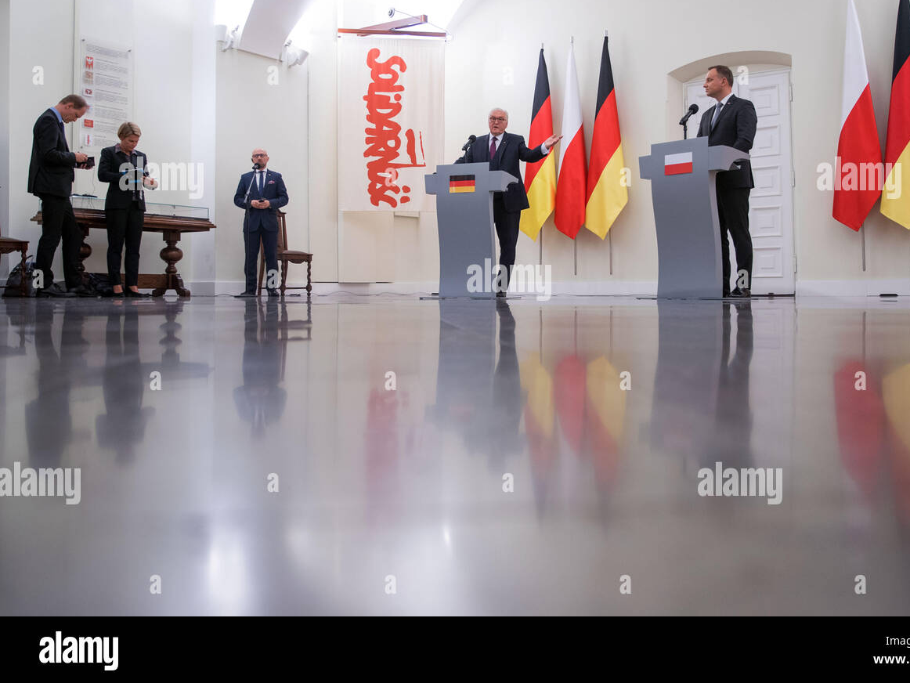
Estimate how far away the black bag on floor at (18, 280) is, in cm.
483.6
